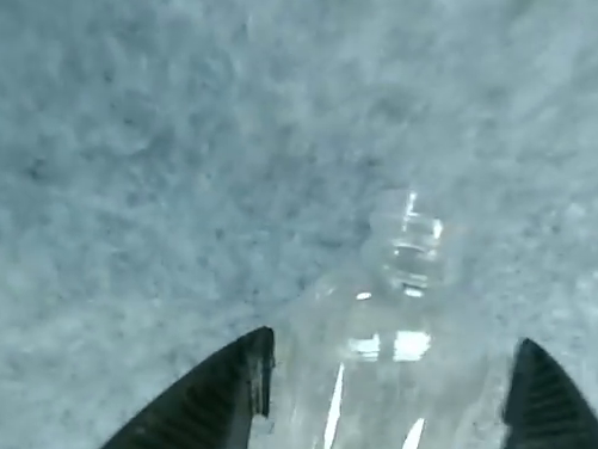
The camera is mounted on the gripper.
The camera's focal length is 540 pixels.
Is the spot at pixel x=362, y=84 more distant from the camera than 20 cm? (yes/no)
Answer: no
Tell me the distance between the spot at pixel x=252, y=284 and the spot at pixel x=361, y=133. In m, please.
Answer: 0.05 m
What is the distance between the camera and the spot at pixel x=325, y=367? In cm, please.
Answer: 13 cm
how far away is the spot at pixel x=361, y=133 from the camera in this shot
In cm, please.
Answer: 12 cm
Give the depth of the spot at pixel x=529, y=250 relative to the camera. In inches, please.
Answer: 5 in
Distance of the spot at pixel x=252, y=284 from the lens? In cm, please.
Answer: 13 cm
